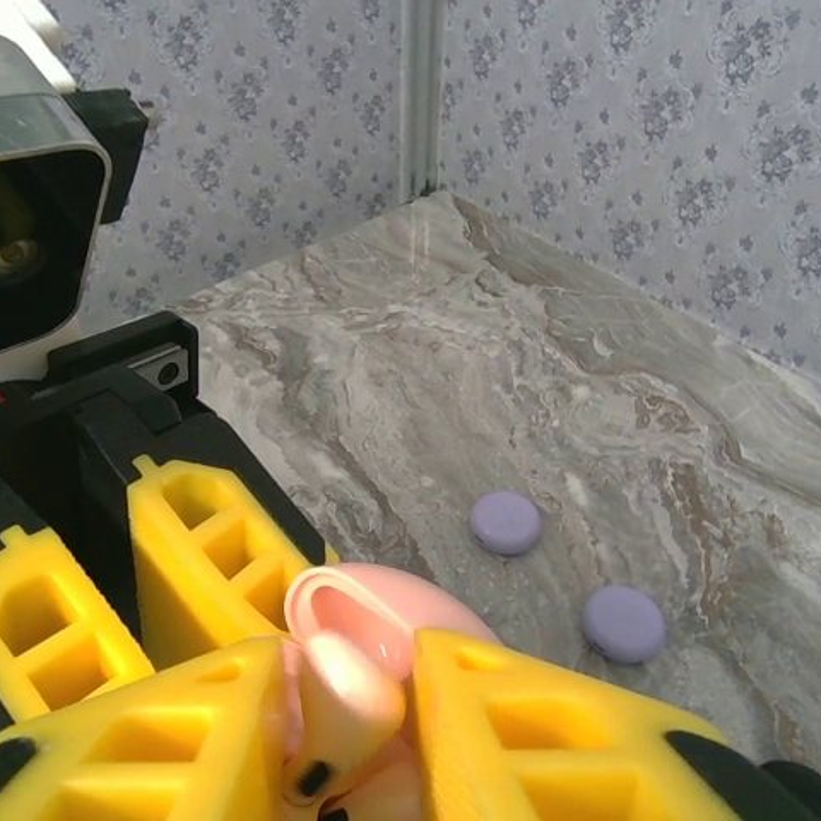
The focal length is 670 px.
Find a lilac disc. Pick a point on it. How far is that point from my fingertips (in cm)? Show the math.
Where the fingertips would meet: at (348, 664), depth ≈ 9.3 cm
Lilac disc: at (503, 520), depth ≈ 47.4 cm
Ahead = object depth − fingertip depth = 47.4 − 9.3 = 38.1 cm
Right of the fingertips ≈ 11.4 cm
Down from the fingertips ≈ 4.2 cm
Total distance = √(ahead² + right² + down²) = √(38.1² + 11.4² + 4.2²) = 40.0 cm
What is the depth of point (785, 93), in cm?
52.6
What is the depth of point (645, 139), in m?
0.638
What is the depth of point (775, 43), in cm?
51.8
